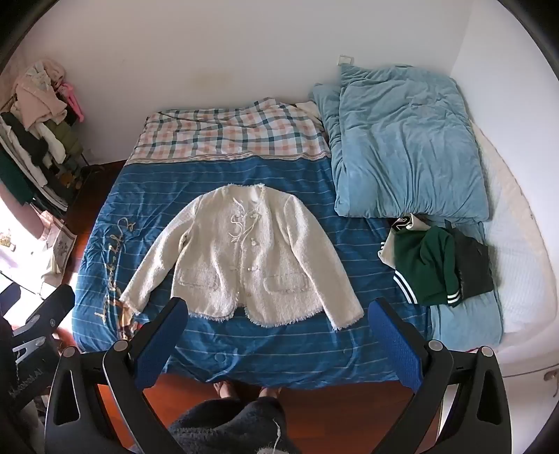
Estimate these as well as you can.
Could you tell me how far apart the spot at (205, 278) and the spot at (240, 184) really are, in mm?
447mm
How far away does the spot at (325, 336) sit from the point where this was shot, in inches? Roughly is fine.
27in
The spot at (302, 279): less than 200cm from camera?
yes
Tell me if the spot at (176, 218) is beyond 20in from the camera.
yes
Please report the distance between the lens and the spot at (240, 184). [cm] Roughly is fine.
95cm
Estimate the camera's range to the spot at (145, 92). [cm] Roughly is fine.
103cm
